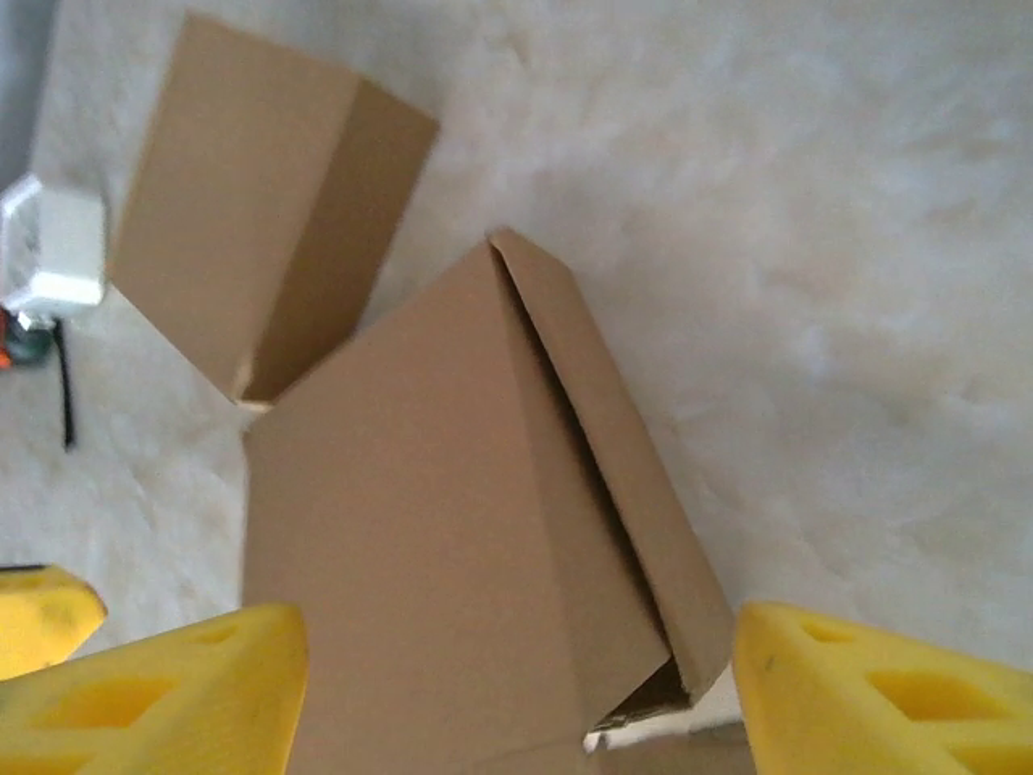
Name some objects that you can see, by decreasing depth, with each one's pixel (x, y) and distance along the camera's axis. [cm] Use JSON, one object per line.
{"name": "dark green object", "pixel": [25, 347], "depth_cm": 49.1}
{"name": "white plastic object", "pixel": [52, 238], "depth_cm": 44.2}
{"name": "brown cardboard box", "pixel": [268, 196], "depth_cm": 27.7}
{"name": "yellow plastic object", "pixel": [46, 612], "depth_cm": 24.1}
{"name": "brown cardboard box", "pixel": [486, 549], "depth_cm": 16.7}

